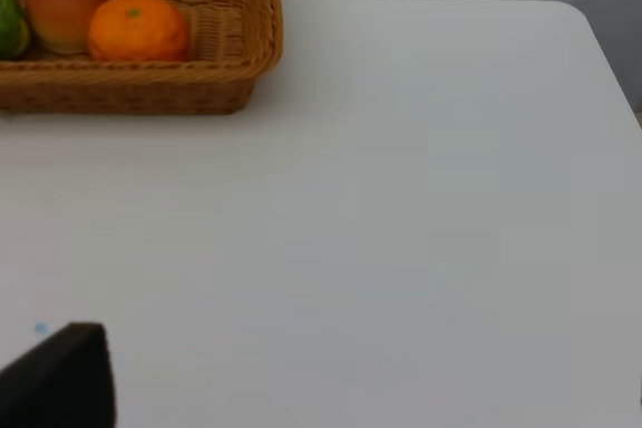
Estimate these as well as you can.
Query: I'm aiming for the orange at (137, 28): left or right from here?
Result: Left
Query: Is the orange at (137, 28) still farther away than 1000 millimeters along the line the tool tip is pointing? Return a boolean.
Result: False
